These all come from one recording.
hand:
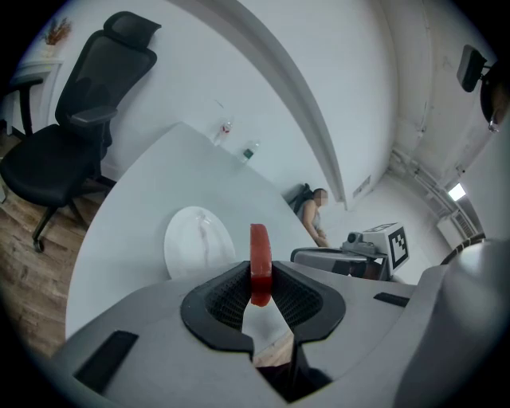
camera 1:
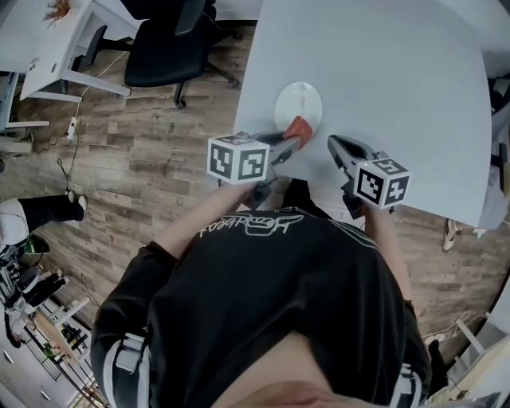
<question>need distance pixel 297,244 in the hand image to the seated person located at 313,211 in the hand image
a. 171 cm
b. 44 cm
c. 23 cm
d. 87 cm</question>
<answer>d. 87 cm</answer>
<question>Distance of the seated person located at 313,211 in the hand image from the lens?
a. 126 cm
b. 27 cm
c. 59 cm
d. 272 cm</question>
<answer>a. 126 cm</answer>
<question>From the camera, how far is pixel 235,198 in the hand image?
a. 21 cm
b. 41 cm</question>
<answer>b. 41 cm</answer>
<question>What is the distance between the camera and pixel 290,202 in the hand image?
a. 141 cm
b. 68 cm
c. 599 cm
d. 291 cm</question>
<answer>a. 141 cm</answer>
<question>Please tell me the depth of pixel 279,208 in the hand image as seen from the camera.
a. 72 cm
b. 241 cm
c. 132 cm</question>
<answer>a. 72 cm</answer>
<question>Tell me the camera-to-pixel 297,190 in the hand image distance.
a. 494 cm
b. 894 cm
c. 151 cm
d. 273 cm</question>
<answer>c. 151 cm</answer>
